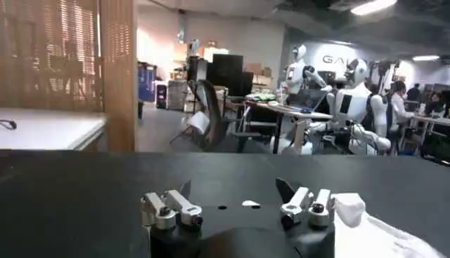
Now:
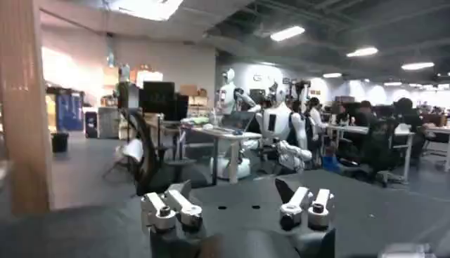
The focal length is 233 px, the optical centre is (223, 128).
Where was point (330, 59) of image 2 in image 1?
[425, 38]
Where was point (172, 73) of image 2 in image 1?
[238, 50]
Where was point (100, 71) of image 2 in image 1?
[171, 46]
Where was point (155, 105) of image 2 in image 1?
[221, 79]
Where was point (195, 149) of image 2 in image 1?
[256, 128]
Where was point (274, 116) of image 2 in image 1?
[349, 96]
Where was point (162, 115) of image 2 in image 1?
[227, 89]
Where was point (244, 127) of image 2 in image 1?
[313, 106]
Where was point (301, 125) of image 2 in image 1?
[383, 109]
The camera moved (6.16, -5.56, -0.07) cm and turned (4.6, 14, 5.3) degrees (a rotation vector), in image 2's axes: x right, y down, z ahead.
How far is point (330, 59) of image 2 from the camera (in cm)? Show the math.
Match in image 1: (425, 38)
Lens distortion: small
With the camera's turn undone = (425, 38) rotated by (-4.6, -14, -5.3) degrees = (331, 58)
Disparity in x = 331 - 330 = 1 px, too small to triangulate
Estimated depth ~ 598.5 cm
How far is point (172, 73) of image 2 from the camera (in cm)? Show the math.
Match in image 1: (238, 50)
Lens distortion: small
With the camera's turn undone = (238, 50) rotated by (-4.6, -14, -5.3) degrees = (175, 71)
Disparity in x = 175 - 172 = 3 px, too small to triangulate
Estimated depth ~ 600.3 cm
